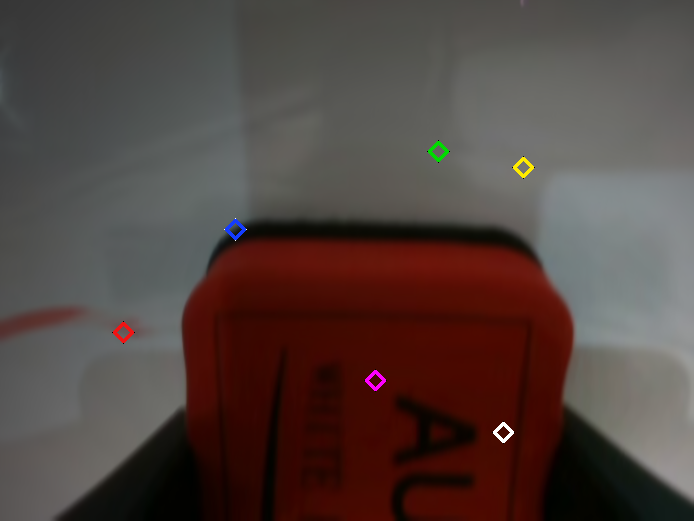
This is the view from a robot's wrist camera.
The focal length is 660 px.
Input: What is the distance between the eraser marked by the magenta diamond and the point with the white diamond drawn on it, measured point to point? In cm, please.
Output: Straight-line distance, the eraser marked by the magenta diamond to the point with the white diamond drawn on it: 2.0 cm.
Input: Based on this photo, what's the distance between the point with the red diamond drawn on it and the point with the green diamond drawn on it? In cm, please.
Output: The 3D distance between the point with the red diamond drawn on it and the point with the green diamond drawn on it comes to 5.9 cm.
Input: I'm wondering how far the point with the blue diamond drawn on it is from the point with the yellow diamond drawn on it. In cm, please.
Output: The segment joining the point with the yellow diamond drawn on it and the point with the blue diamond drawn on it has a length of 4.5 cm.
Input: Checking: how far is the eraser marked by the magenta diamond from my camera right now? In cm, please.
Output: The photo places the eraser marked by the magenta diamond at a depth of 9.3 cm.
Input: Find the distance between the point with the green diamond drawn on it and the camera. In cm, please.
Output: The distance from the camera to the point with the green diamond drawn on it is 9.8 cm.
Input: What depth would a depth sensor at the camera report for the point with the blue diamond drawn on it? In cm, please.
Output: By my estimate, the point with the blue diamond drawn on it is 10.3 cm from the camera.
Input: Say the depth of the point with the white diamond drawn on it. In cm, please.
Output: Seen from the camera, the point with the white diamond drawn on it lies at a depth of 9.5 cm.
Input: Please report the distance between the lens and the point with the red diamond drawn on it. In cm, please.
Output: The point with the red diamond drawn on it is at a depth of 11.0 cm.
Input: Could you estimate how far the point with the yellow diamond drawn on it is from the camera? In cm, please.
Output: Looking through the camera, the point with the yellow diamond drawn on it is about 9.9 cm away.
